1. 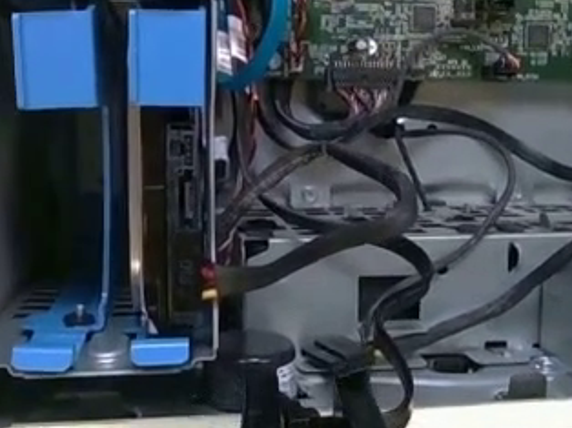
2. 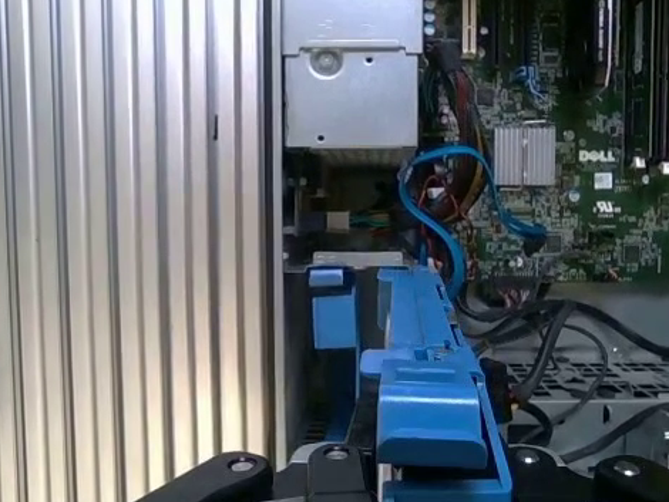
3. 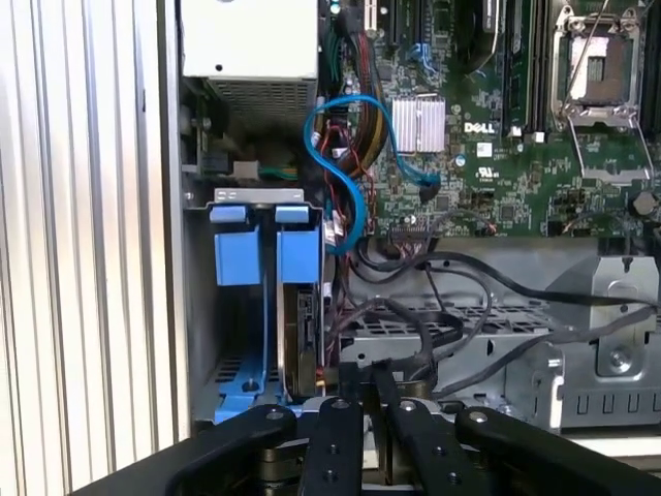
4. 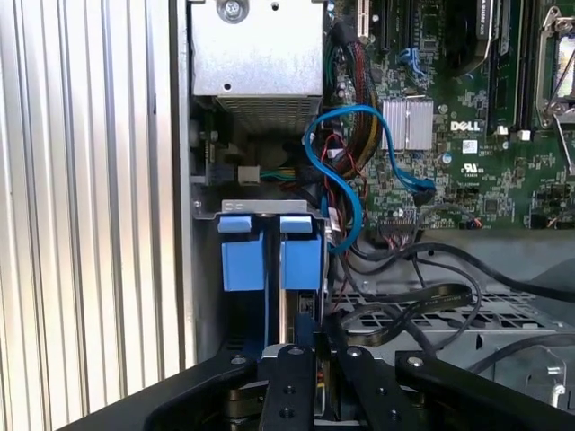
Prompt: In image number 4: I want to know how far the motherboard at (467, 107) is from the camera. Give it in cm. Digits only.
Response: 31.4

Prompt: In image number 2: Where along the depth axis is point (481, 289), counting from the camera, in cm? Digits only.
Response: 41.3

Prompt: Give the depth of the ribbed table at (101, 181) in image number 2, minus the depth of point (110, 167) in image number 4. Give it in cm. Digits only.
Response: 10.6

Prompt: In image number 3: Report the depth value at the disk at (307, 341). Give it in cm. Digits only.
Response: 21.8

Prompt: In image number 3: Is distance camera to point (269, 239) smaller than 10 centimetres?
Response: Nope

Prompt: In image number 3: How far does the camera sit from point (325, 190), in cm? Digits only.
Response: 28.7

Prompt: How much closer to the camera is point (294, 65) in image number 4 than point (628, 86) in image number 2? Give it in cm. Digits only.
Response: 21.9

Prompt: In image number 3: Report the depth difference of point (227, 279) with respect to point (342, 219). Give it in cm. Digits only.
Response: -8.2

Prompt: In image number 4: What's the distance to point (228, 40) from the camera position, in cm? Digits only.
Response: 16.7

